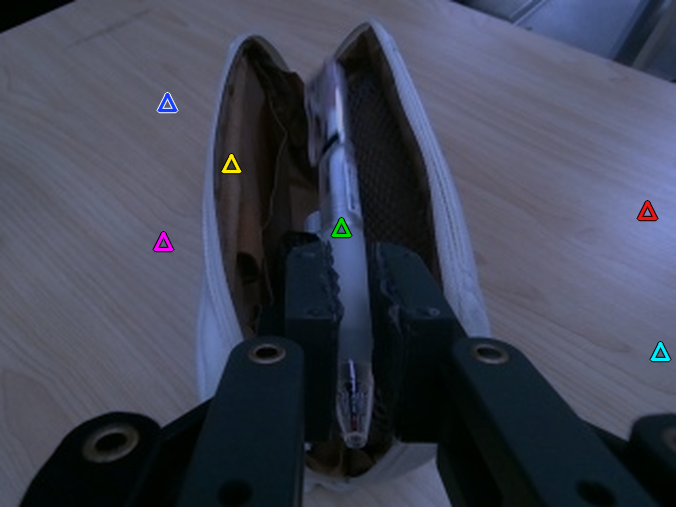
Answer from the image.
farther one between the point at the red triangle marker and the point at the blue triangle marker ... the point at the blue triangle marker
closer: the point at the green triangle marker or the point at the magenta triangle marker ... the point at the green triangle marker
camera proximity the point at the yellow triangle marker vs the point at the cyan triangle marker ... the point at the yellow triangle marker
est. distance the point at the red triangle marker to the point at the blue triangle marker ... 0.35 m
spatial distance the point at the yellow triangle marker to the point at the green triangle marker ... 0.07 m
